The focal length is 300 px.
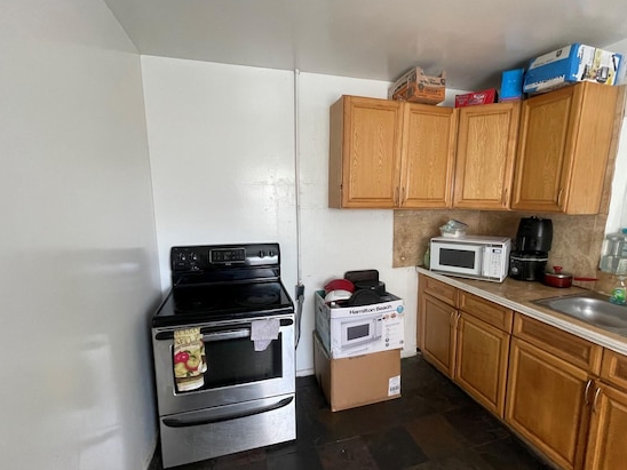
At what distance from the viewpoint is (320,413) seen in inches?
80.1

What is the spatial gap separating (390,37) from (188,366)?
2.11 meters

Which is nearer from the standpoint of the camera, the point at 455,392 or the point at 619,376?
the point at 619,376

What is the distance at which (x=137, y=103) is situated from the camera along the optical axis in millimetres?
1860

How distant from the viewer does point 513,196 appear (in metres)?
2.10

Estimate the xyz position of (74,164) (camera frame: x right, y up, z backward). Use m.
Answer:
(-0.85, 0.25, -1.10)

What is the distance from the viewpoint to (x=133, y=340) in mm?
1573

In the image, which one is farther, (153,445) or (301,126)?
(301,126)

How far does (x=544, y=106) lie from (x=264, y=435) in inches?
106

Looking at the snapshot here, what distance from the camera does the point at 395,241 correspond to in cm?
257

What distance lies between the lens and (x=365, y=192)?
212cm

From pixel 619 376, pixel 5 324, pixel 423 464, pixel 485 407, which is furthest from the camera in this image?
pixel 485 407

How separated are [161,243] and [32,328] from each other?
1319 mm

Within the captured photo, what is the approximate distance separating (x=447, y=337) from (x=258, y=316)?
155cm

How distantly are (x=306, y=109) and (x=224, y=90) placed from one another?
578 millimetres

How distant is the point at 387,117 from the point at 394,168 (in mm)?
360

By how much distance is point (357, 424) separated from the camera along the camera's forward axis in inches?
75.7

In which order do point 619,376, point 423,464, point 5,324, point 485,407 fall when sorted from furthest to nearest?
point 485,407 → point 423,464 → point 619,376 → point 5,324

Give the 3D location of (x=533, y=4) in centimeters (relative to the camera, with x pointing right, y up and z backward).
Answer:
(104, 109, -138)

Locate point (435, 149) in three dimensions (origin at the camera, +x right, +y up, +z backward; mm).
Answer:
(924, 644, -2220)

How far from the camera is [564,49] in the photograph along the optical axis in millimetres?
1677

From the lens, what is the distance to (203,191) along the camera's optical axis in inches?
84.2

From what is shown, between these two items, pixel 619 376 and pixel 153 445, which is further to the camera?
pixel 153 445
